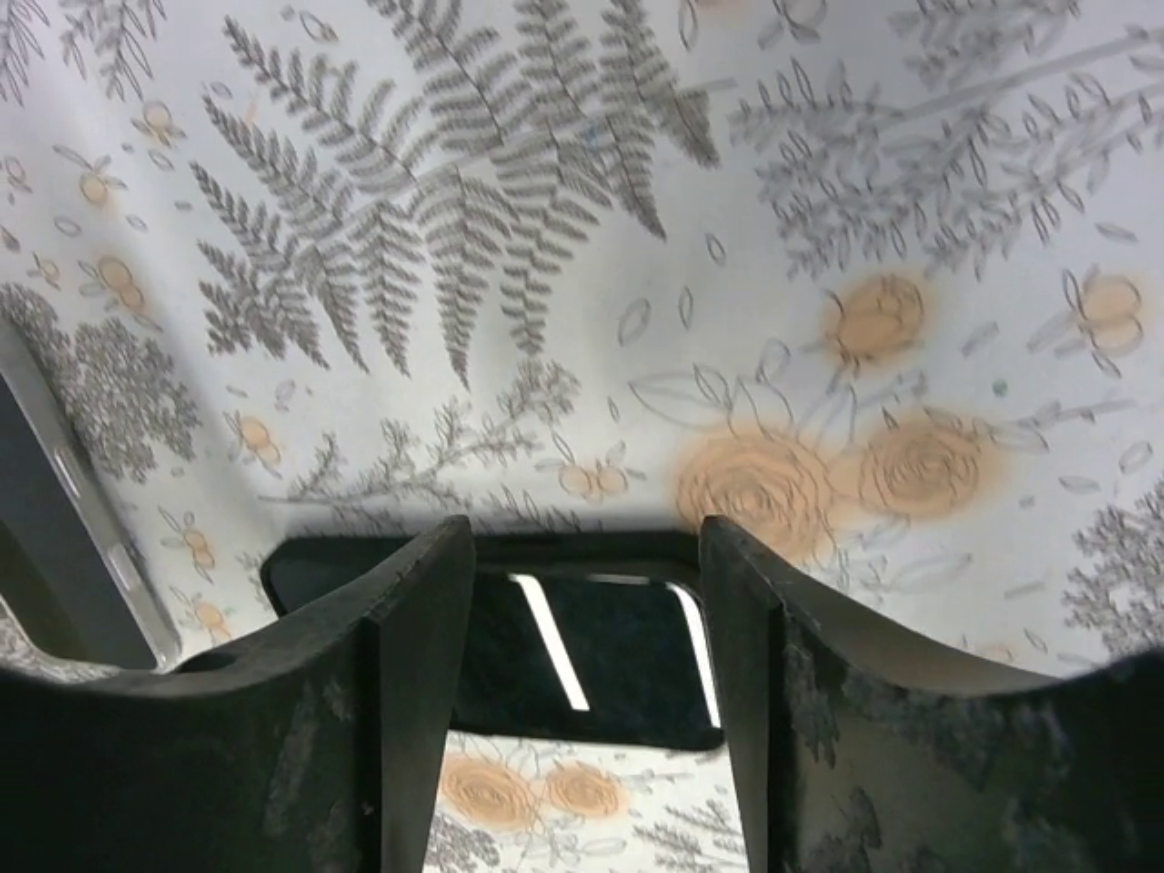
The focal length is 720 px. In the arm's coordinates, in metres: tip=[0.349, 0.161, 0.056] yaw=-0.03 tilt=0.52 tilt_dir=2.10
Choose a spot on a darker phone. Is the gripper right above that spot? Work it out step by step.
Darker phone: pixel (588, 635)
Going straight down, the gripper lands at: (633, 446)
Offset right in the image ≈ -0.009 m
Offset up in the image ≈ -0.057 m
Image right, in the arm's axes = (cos(yaw), sin(yaw)) = (cos(-0.03), sin(-0.03)) = (1.000, -0.030)
Image up, in the arm's axes = (-sin(yaw), cos(yaw)) = (0.030, 1.000)
Move = offset right × image right + offset up × image up = -0.009 × (1.000, -0.030) + (-0.057) × (0.030, 1.000) = (-0.011, -0.057) m
New position = tip + move = (0.349, 0.161) + (-0.011, -0.057) = (0.338, 0.104) m
Length of the move = √((-0.011)² + (-0.057)²) = 0.058 m
Lined up (within 0.02 m)? 0.058 ≥ 0.02, so no
